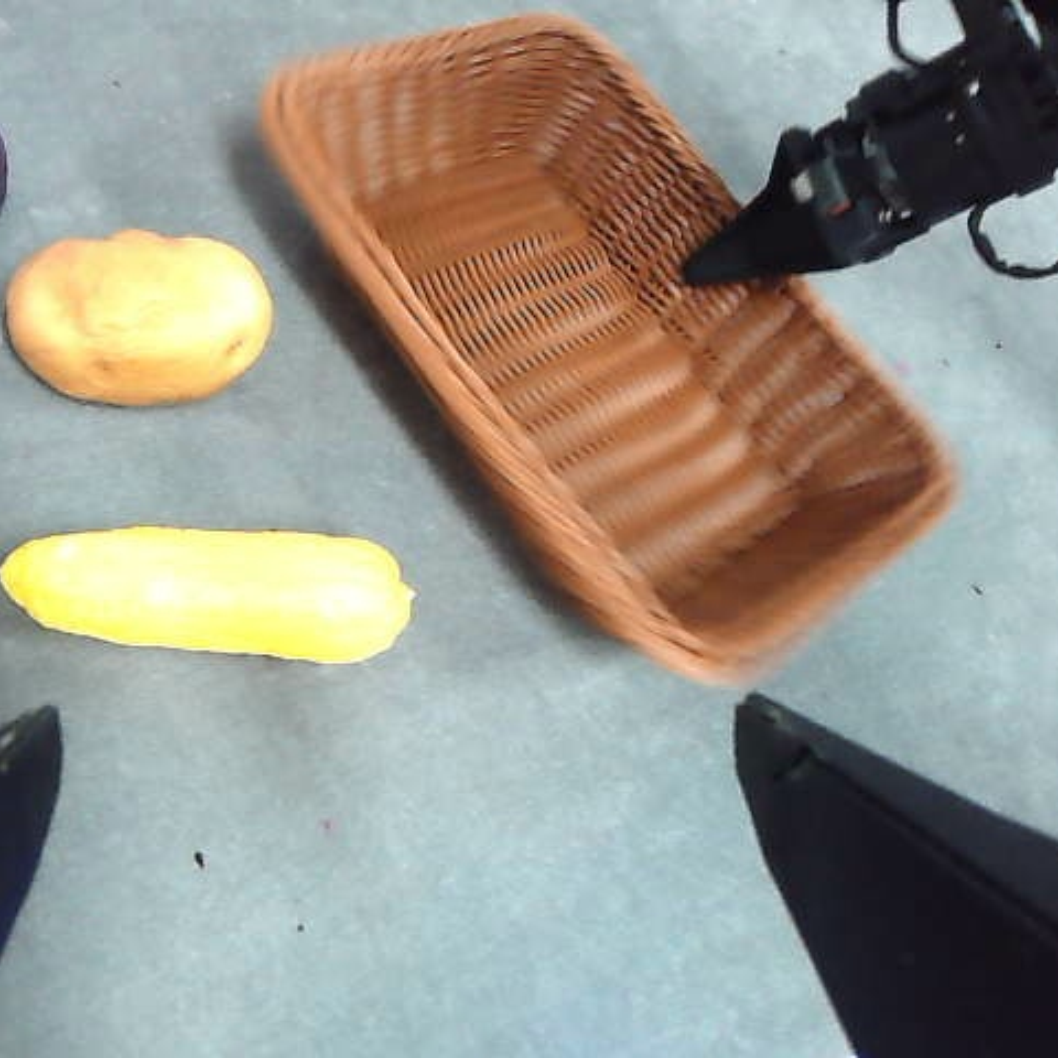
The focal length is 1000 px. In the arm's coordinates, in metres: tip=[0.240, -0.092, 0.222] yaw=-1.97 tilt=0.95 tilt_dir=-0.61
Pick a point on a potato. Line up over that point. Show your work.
Potato: pixel (133, 318)
Where the gripper would land: (206, 977)
Error right in the image ≈ -0.053 m
Error up in the image ≈ 0.199 m
Image right, in the arm's axes = (cos(yaw), sin(yaw)) = (cos(-1.97), sin(-1.97)) = (-0.389, -0.921)
Image up, in the arm's axes = (-sin(yaw), cos(yaw)) = (0.921, -0.389)
Move = error right × image right + error up × image up = -0.053 × (-0.389, -0.921) + 0.199 × (0.921, -0.389) = (0.204, -0.029) m
New position = tip + move = (0.240, -0.092) + (0.204, -0.029) = (0.444, -0.121) m
Length of the move = √(0.204² + (-0.029)²) = 0.206 m
Lined up already (within 0.02 m)? 0.206 ≥ 0.02, so no
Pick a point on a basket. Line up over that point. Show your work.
Basket: pixel (702, 457)
Where the gripper would land: (206, 977)
Error right in the image ≈ 0.200 m
Error up in the image ≈ 0.223 m
Image right, in the arm's axes = (cos(yaw), sin(yaw)) = (cos(-1.97), sin(-1.97)) = (-0.389, -0.921)
Image up, in the arm's axes = (-sin(yaw), cos(yaw)) = (0.921, -0.389)
Move = error right × image right + error up × image up = 0.200 × (-0.389, -0.921) + 0.223 × (0.921, -0.389) = (0.128, -0.271) m
New position = tip + move = (0.240, -0.092) + (0.128, -0.271) = (0.368, -0.363) m
Length of the move = √(0.128² + (-0.271)²) = 0.300 m
Lined up already (within 0.02 m)? 0.300 ≥ 0.02, so no
